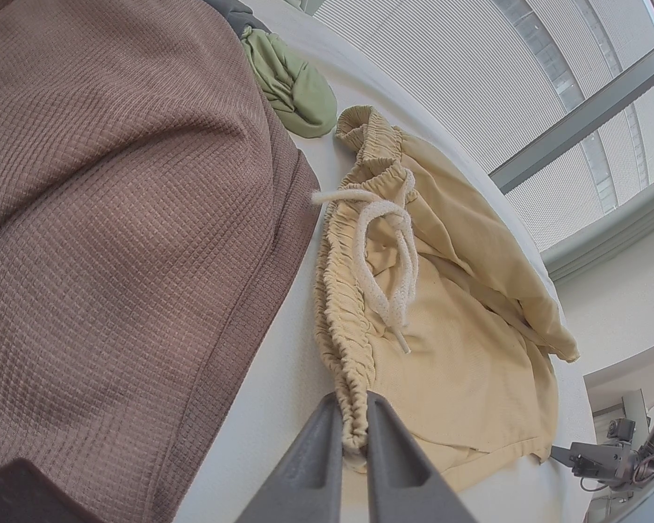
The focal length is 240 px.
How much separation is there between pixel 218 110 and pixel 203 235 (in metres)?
0.06

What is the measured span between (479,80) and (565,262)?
1.38 metres

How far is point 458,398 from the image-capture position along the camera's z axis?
13.1 centimetres

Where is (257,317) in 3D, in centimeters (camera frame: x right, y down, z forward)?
(-3.1, 2.4, 10.4)

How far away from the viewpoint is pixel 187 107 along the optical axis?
3.18 inches

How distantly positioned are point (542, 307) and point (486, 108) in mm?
1278

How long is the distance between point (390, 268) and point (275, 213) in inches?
2.71

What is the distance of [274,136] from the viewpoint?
0.15 meters

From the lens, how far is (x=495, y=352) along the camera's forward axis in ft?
0.55

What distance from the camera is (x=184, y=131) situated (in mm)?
82

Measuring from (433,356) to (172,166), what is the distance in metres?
0.17

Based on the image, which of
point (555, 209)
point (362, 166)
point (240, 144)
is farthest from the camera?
point (555, 209)

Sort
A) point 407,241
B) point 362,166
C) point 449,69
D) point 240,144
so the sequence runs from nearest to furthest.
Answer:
point 240,144, point 407,241, point 362,166, point 449,69

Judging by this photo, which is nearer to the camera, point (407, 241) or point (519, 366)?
point (407, 241)

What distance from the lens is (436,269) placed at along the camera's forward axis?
0.18 meters

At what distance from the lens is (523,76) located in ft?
2.50

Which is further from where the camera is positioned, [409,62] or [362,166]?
[409,62]

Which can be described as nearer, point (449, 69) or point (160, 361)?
point (160, 361)

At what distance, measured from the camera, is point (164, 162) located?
0.08m

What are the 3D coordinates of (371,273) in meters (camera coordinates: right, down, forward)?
(0.023, 0.006, 0.122)

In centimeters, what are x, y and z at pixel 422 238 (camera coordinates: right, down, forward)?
(6.7, -1.6, 16.3)

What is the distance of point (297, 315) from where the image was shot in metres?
0.12

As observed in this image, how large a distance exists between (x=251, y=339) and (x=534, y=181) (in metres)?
1.64
